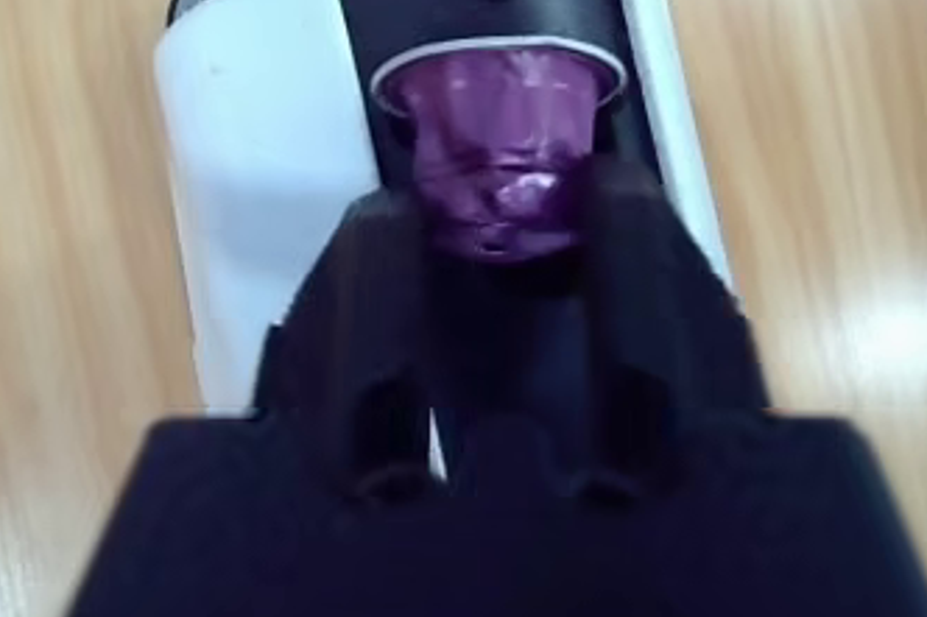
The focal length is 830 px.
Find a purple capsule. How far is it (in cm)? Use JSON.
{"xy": [492, 152], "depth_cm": 10.8}
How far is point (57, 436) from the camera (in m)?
0.29
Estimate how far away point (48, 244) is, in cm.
30.0
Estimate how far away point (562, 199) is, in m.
0.11
